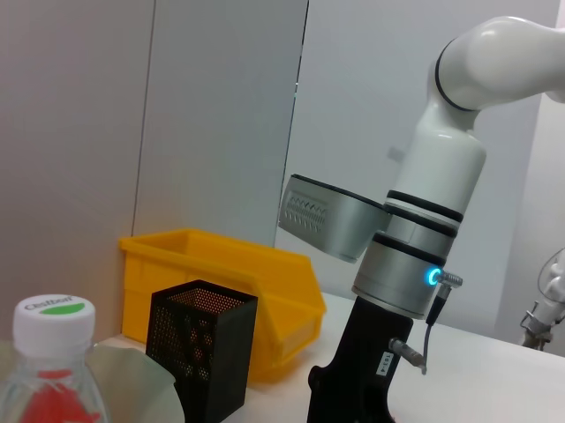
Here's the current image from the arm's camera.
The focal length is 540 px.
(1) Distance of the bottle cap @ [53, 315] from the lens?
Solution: Looks like 22.2 cm.
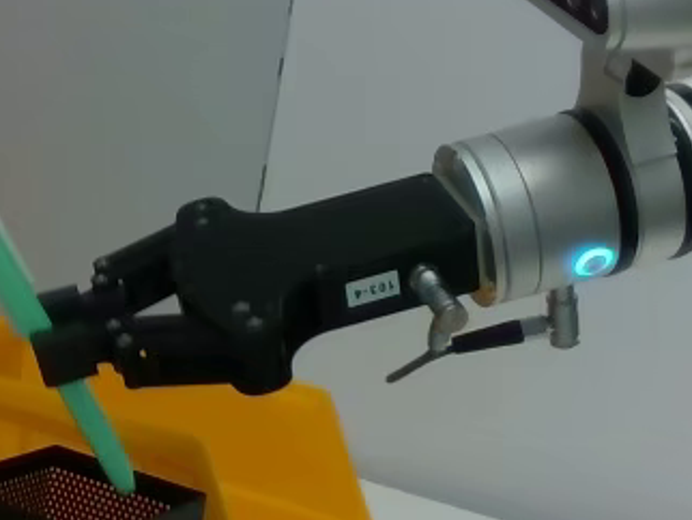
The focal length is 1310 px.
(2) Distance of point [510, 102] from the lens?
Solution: Looks like 92.8 cm.
